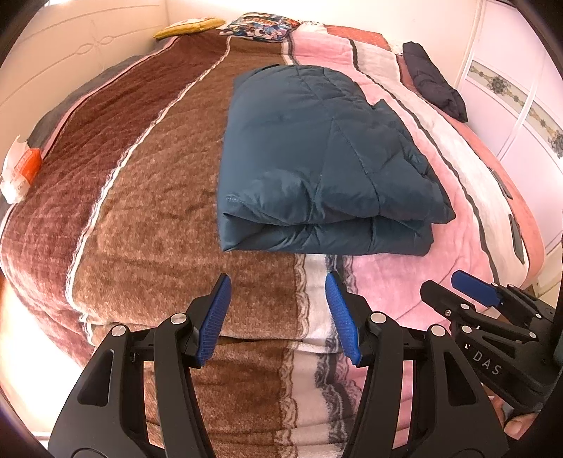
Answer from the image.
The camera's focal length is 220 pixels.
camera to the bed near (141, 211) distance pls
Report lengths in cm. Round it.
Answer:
24
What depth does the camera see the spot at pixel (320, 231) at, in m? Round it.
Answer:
0.21
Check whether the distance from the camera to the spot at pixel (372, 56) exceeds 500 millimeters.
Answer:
yep
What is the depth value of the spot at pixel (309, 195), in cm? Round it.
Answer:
17
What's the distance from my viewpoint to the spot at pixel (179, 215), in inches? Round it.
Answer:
10
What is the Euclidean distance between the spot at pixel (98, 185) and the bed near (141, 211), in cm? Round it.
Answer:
12
